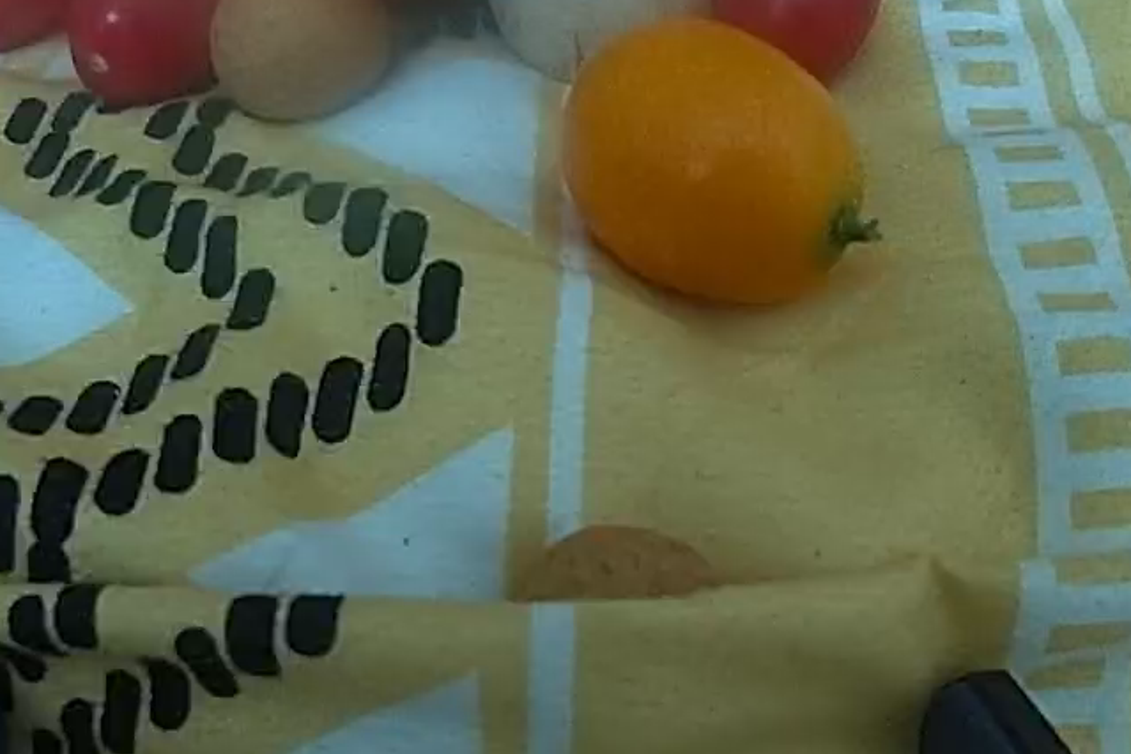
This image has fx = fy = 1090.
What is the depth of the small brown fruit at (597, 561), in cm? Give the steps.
True size ~ 1.7 cm
Endpoints: (531, 563), (708, 560)
Size in pixels = sqrt((708 - 531)**2 + (563 - 560)**2) = 177 px
Distance from the camera = focal length * true size / size in pixels = 1090 * 1.7 / 177 = 10.5 cm
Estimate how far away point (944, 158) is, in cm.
13.1
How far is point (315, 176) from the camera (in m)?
0.132
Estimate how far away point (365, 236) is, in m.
0.122
